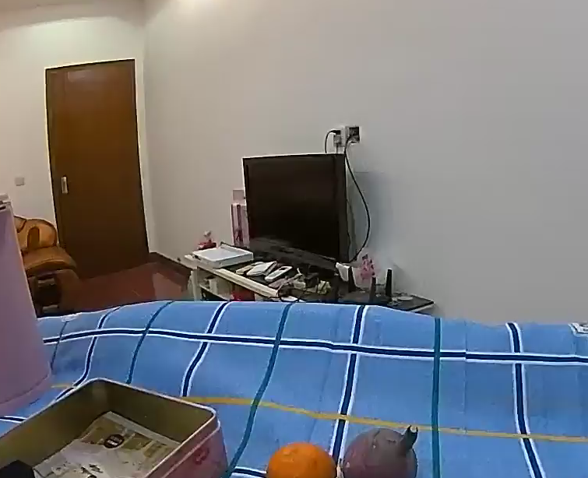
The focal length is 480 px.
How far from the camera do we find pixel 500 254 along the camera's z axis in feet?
4.715

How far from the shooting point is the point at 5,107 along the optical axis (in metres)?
3.702

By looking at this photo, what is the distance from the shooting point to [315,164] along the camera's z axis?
199.0 cm

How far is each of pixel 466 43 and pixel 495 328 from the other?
132.0cm

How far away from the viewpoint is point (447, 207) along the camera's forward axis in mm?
1606

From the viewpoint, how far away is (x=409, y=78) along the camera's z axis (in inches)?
66.00

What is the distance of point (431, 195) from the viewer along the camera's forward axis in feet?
5.448

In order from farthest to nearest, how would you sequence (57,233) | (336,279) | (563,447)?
(57,233) > (336,279) > (563,447)

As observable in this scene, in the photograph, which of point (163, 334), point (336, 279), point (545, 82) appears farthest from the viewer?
point (336, 279)

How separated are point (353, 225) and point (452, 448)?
1.722m

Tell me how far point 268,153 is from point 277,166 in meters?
0.377

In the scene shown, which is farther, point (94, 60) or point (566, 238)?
point (94, 60)

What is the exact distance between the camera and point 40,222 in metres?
3.594

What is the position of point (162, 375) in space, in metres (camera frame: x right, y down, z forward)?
(-0.134, 0.131, 0.453)

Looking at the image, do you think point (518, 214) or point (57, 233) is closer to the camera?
point (518, 214)

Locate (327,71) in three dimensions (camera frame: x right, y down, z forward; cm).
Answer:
(13.1, -76.0, 205.7)

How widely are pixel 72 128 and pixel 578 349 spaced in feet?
14.793

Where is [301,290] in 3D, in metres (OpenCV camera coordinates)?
(0.027, 0.201, 1.860)

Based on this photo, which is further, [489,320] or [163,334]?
[489,320]

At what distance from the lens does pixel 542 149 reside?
4.172 feet

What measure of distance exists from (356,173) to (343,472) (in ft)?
5.810

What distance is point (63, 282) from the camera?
3.238 metres

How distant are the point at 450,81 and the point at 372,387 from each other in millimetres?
1384
